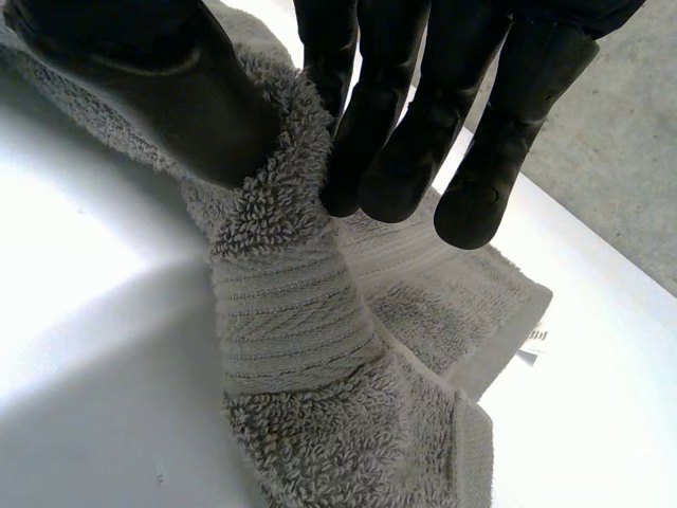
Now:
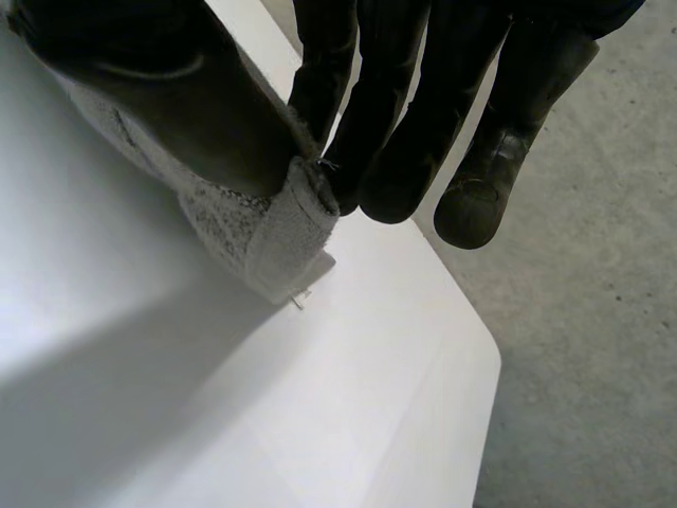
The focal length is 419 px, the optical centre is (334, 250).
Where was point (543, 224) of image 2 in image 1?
out of view
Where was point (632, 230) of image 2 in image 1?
out of view
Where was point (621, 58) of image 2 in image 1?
out of view
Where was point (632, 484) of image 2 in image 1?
out of view
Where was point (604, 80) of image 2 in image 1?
out of view
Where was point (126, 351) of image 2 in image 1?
out of view
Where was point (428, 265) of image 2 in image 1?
[632, 275]
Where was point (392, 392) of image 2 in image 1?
out of view
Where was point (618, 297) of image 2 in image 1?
out of view
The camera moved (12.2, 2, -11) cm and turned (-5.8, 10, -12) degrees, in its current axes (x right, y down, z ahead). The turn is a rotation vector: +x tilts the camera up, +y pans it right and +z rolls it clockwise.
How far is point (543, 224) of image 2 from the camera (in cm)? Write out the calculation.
Same point in image 1: out of view, so can't triangulate
Estimated depth ≈ 68.1 cm
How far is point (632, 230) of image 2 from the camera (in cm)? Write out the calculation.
Same point in image 1: out of view, so can't triangulate
Estimated depth ≈ 62.7 cm
